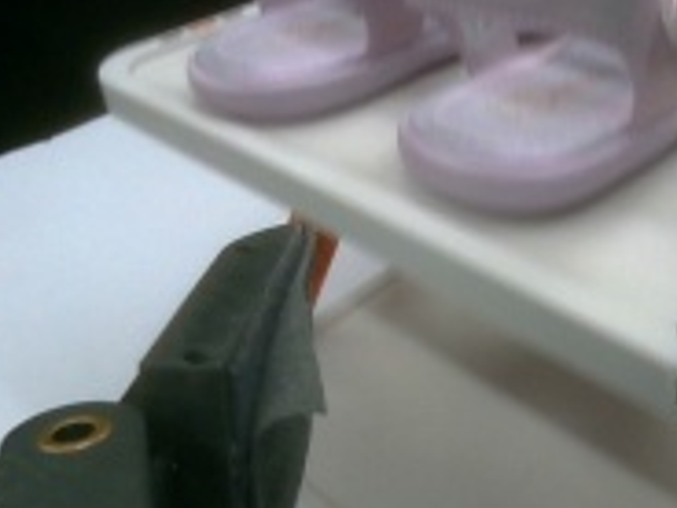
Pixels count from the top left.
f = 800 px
- Which of the point at (x=351, y=196) or the point at (x=318, y=97) is the shorter distance from the camera?
a) the point at (x=318, y=97)
b) the point at (x=351, y=196)
- b
- Which of the point at (x=417, y=112) or the point at (x=667, y=495) is the shorter distance from the camera?
a) the point at (x=667, y=495)
b) the point at (x=417, y=112)
- b
- Which of the point at (x=619, y=506) or the point at (x=57, y=358) is the shorter distance from the camera?
a) the point at (x=57, y=358)
b) the point at (x=619, y=506)
- b
